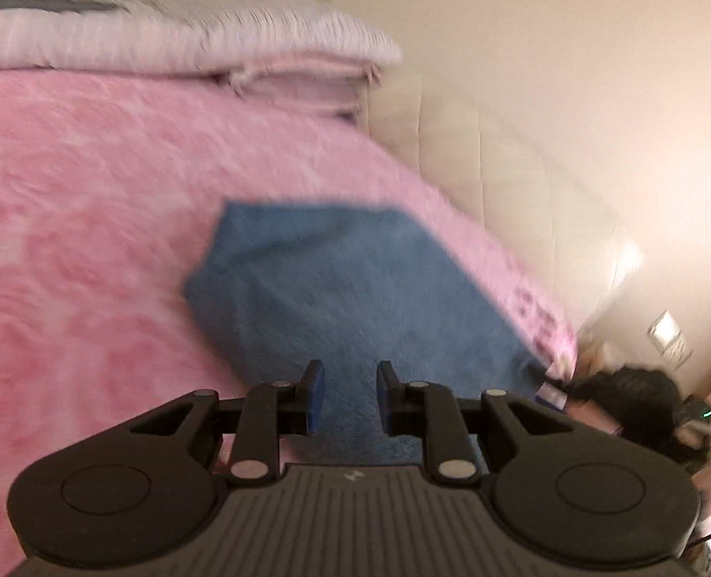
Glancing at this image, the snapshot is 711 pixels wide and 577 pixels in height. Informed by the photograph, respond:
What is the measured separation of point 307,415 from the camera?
96 mm

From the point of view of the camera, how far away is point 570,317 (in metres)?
0.751

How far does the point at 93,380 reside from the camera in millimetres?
159

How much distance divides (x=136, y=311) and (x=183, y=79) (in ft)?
2.076

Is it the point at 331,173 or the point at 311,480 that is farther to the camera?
the point at 331,173

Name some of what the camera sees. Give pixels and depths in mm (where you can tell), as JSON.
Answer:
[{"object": "folded blue towel", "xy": [351, 289]}, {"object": "striped white quilt", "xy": [171, 32], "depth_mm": 470}, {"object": "pink floral blanket", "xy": [85, 227], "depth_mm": 232}, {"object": "padded cream headboard", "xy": [503, 170], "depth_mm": 801}]

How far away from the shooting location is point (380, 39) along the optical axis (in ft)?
2.579

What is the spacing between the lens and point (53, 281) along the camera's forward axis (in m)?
0.182

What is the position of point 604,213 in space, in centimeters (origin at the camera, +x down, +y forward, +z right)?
(-18.8, 73.0, 62.6)

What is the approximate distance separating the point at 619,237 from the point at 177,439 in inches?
36.79

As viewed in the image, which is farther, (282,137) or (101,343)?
(282,137)

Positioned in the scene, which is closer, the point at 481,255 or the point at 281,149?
the point at 281,149

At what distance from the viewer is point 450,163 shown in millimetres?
859

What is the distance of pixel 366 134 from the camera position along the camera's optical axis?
0.959 metres

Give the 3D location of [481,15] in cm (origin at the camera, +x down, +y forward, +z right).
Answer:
(-91.4, 89.0, 42.2)

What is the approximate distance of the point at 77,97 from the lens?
34.9cm

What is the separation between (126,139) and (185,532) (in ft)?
1.509

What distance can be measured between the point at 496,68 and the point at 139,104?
3.316 feet
